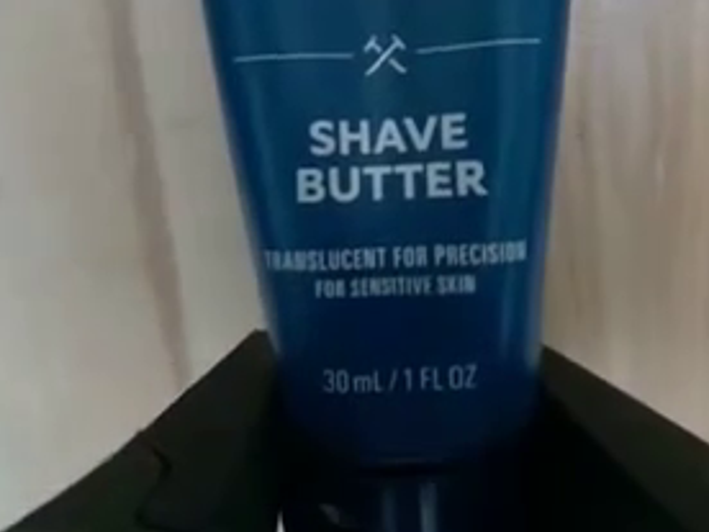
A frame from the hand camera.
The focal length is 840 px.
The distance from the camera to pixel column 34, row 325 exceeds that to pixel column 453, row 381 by 3.6 centimeters.
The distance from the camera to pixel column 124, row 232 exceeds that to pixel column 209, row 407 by 3.1 centimeters.
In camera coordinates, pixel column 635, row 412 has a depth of 8.3 centimeters.
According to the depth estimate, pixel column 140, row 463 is 7.0 centimeters from the camera.
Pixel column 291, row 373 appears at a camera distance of 8.4 centimeters.
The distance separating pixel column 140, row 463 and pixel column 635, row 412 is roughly 4.7 centimeters.
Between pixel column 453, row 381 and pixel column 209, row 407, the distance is 2.4 centimeters.
